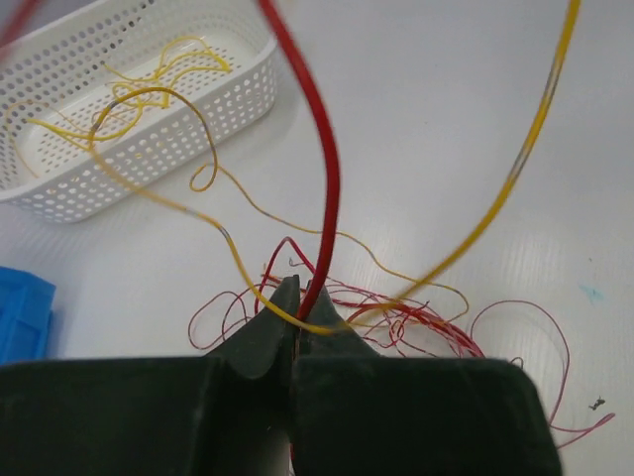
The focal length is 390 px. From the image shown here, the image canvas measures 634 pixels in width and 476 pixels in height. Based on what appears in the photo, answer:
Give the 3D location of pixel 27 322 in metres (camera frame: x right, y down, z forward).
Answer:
(-0.242, 0.065, 0.317)

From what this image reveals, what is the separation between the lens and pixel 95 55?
0.487m

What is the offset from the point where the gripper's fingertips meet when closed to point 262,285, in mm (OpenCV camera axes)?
(-46, 21, 200)

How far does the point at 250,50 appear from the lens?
49.3 cm

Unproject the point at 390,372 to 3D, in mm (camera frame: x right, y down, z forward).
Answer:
(6, 11, 33)

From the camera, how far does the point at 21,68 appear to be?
0.456 metres

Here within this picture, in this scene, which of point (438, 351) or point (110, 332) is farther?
point (110, 332)

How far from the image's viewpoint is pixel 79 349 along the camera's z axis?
0.347 metres

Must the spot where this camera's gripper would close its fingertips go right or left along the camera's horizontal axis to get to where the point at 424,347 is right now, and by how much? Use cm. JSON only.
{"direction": "right", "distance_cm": 8.9}

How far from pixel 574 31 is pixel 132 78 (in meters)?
0.552

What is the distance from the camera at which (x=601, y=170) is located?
14.20 inches

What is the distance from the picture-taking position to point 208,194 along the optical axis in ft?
1.342

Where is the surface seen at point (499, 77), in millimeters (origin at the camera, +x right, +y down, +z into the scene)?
(201, -185, 430)

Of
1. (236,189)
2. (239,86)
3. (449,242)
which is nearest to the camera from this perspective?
(449,242)

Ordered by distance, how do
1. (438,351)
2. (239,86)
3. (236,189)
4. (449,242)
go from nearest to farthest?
(438,351)
(449,242)
(239,86)
(236,189)

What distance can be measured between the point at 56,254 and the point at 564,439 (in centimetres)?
48.0

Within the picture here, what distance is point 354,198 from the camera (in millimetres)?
382

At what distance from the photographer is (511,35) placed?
0.459 meters

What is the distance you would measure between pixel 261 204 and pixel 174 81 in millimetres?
236

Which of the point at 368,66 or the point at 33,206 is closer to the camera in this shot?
the point at 33,206

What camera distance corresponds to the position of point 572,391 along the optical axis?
0.280 metres

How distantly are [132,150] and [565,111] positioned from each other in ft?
1.425

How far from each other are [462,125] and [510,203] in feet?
0.341

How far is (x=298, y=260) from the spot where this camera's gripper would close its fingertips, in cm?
21.0

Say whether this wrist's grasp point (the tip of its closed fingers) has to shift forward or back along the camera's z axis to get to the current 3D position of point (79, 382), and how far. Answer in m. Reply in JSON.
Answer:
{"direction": "back", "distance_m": 0.117}

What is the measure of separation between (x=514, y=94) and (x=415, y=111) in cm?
10.8

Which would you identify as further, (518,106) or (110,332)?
(518,106)
